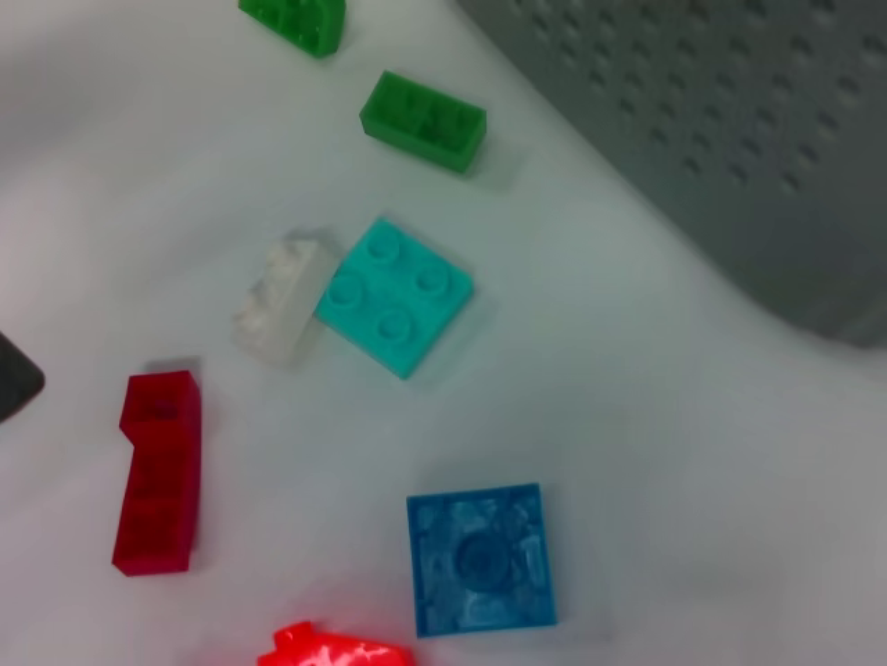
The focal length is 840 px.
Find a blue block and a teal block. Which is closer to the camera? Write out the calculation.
Blue block: at (480, 559), depth ≈ 19.4 cm
Teal block: at (395, 296), depth ≈ 21.9 cm
Comparison: 19.4 < 21.9
Answer: blue block
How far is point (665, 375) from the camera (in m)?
0.22
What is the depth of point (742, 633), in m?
0.20
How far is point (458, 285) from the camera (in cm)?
22.0
